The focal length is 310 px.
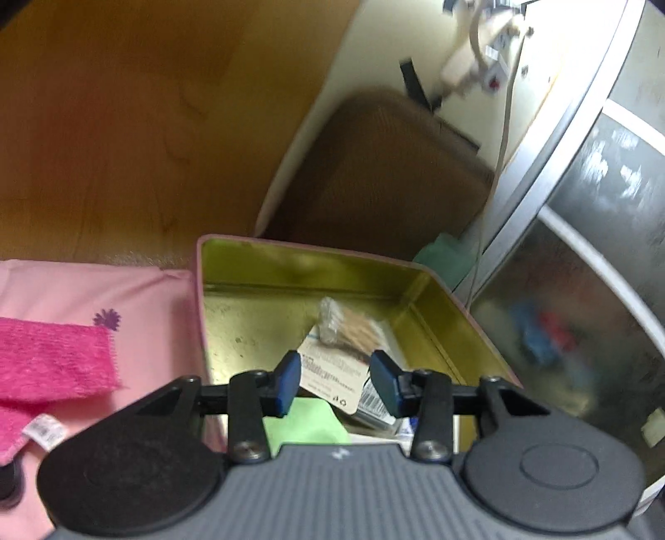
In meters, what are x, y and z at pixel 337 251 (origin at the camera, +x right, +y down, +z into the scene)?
(0.001, -0.029, 0.326)

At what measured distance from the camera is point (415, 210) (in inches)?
15.91

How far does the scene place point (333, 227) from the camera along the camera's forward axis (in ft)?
1.184

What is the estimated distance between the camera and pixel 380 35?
22.5 centimetres

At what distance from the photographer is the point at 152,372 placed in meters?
0.193

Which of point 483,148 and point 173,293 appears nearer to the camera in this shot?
point 173,293

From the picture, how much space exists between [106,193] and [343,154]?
9.26 inches

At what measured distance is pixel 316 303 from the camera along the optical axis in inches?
13.20

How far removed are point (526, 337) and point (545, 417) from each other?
0.545 m

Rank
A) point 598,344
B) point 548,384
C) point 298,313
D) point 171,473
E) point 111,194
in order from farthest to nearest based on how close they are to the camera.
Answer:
point 548,384 → point 598,344 → point 298,313 → point 111,194 → point 171,473

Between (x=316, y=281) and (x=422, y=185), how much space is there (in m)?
0.184

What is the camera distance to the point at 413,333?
380 millimetres

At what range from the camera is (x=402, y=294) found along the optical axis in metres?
0.416

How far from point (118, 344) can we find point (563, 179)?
65.7 centimetres

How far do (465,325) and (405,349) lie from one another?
3.27 inches

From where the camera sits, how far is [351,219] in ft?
1.192

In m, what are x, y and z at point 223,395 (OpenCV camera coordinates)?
(-0.034, 0.035, 0.085)

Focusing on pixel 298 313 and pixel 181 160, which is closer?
pixel 181 160

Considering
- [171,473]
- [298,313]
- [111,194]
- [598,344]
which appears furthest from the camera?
[598,344]

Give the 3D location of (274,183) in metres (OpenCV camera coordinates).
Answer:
(-0.063, -0.096, 0.300)

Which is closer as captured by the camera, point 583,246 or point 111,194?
point 111,194

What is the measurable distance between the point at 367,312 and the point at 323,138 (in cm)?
20.5

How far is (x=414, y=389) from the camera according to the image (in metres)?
0.101
